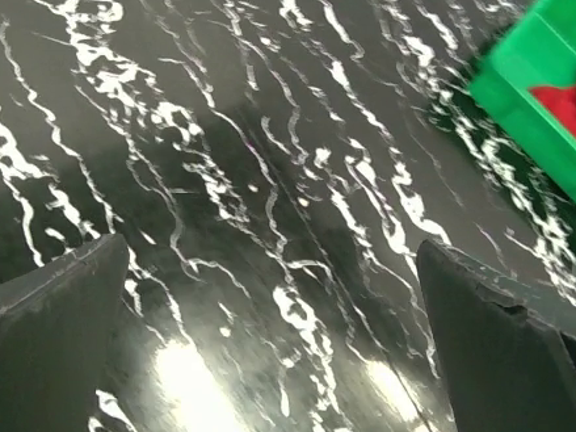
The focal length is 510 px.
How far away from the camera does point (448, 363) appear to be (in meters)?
0.130

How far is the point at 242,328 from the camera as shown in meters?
0.414

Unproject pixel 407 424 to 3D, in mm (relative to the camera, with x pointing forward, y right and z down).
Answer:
(443, 101, 176)

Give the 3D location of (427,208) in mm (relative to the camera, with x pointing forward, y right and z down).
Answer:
(522, 141, -8)

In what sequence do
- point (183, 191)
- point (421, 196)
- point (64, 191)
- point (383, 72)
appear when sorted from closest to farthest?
point (64, 191), point (183, 191), point (421, 196), point (383, 72)

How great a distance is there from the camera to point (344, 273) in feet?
1.521

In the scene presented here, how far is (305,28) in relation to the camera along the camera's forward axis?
1.758ft

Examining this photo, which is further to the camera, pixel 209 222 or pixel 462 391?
pixel 209 222

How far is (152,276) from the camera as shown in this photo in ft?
1.311

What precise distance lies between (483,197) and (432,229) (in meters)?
0.085

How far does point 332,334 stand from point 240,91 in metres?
0.237

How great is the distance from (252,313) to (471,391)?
317 millimetres

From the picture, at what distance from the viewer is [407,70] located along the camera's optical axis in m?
0.573

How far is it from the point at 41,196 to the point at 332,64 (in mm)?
314

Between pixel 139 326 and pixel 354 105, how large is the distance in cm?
30.3

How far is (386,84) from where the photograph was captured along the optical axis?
1.817ft

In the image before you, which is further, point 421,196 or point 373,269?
point 421,196

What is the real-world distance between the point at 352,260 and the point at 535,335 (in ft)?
1.267

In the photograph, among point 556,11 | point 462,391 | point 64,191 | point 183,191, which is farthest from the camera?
point 556,11

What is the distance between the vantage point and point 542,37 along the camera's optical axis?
2.218ft

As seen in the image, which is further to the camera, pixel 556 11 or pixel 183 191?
pixel 556 11

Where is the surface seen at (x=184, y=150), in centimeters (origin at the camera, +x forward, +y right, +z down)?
(44.1, -9.0, -5.7)

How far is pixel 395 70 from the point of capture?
0.566 metres
